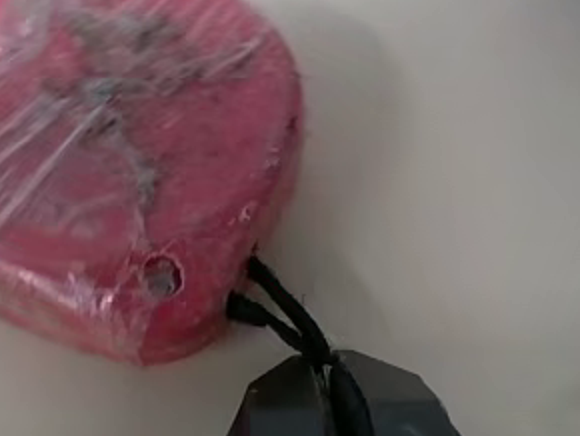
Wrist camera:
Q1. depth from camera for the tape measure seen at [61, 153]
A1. 9.5 centimetres

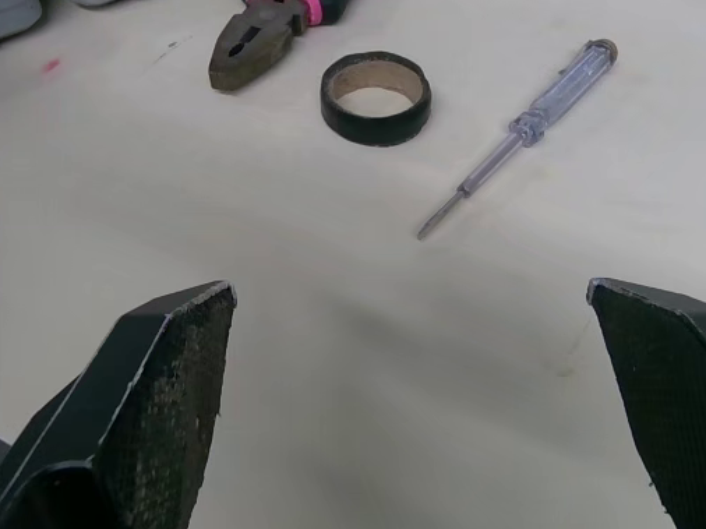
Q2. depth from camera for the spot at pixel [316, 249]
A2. 17.4 centimetres

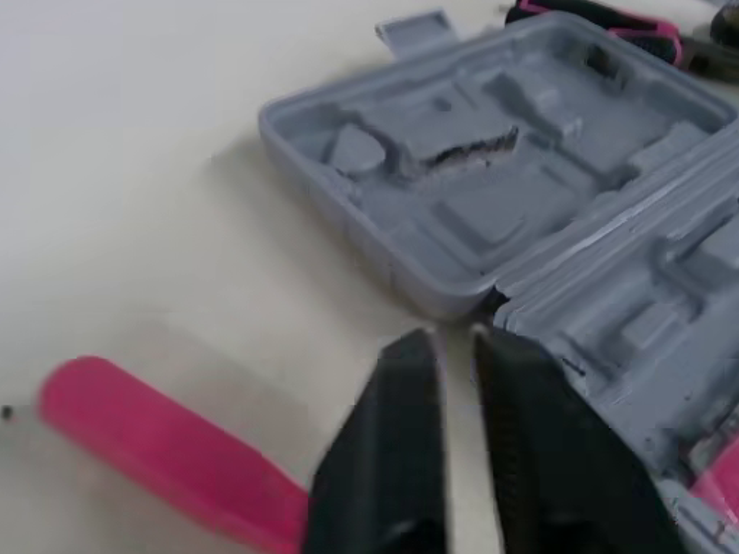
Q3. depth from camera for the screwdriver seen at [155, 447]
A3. 13.5 centimetres

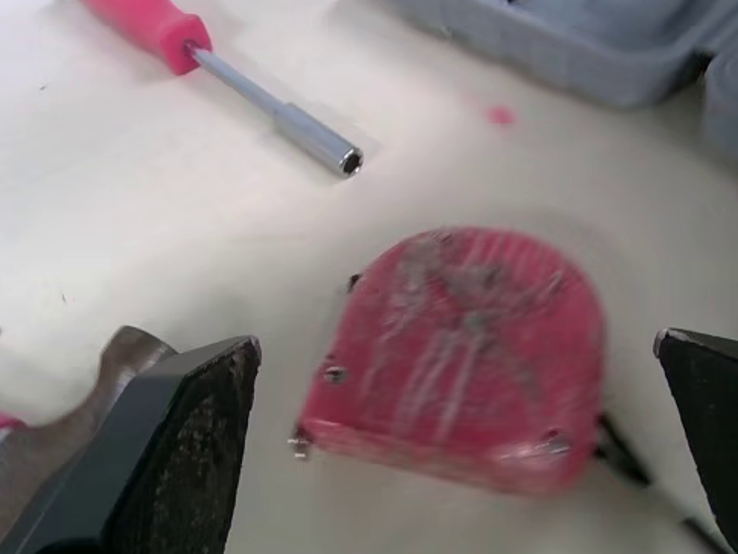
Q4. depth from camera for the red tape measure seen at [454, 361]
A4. 10.8 centimetres

